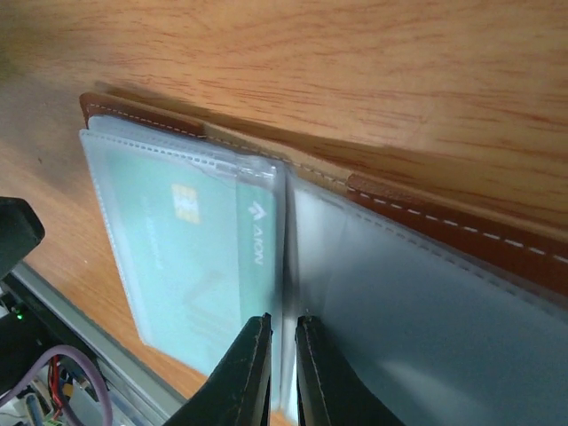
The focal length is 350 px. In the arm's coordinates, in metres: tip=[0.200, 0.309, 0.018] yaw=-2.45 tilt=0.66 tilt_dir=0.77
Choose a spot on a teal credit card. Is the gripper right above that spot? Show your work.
Teal credit card: at (192, 230)
Spot straight below the gripper: (288, 329)
Gap right in the image ≈ -0.030 m
Gap up in the image ≈ 0.023 m
Image right, in the arm's axes = (cos(yaw), sin(yaw)) = (cos(-2.45), sin(-2.45)) = (-0.770, -0.638)
Image up, in the arm's axes = (-sin(yaw), cos(yaw)) = (0.638, -0.770)
Move = gap right · image right + gap up · image up = -0.030 · (-0.770, -0.638) + 0.023 · (0.638, -0.770) = (0.038, 0.001) m
Goal = tip + move = (0.200, 0.309) + (0.038, 0.001) = (0.238, 0.310) m
Length of the move = √(0.038² + 0.001²) = 0.038 m
Lined up (within 0.02 m)? 0.038 ≥ 0.02, so no
